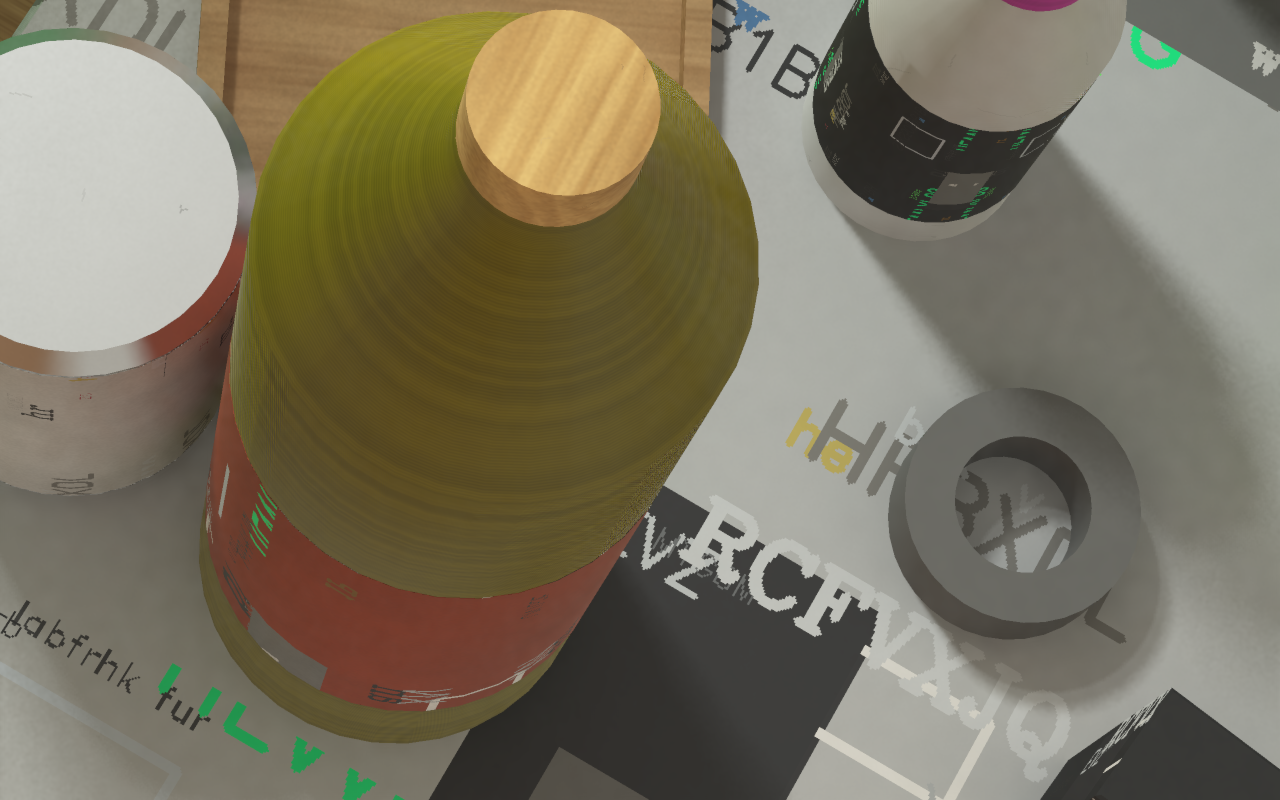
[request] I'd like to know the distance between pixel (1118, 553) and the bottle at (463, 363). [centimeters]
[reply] About 29.8 cm apart.
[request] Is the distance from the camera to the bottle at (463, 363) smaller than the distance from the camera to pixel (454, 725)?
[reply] Yes
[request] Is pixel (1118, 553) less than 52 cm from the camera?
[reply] No
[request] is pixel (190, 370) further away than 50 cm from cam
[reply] Yes
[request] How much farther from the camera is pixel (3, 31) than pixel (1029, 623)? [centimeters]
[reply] Roughly 71.5 cm farther from the camera.
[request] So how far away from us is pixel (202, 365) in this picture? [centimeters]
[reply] Depth: 83.8 cm.
